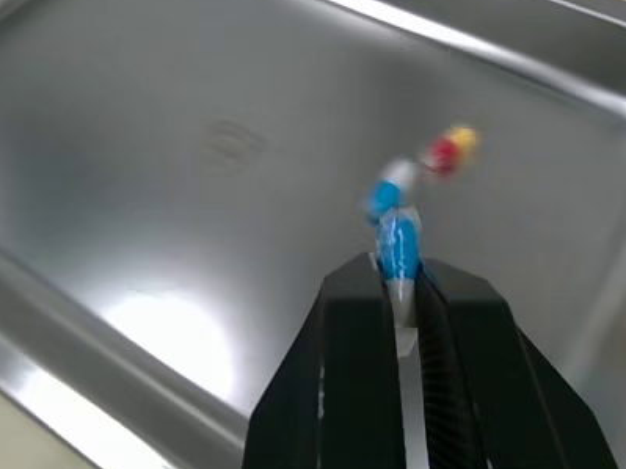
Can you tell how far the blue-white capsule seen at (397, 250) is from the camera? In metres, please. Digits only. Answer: 0.103
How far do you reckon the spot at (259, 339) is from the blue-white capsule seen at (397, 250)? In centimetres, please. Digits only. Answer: 8.2
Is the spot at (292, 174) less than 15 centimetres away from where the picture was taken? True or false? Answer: False
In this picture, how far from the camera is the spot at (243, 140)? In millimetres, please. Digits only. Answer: 214
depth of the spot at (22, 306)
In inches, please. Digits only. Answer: 7.0
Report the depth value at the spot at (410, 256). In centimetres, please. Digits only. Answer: 10.2
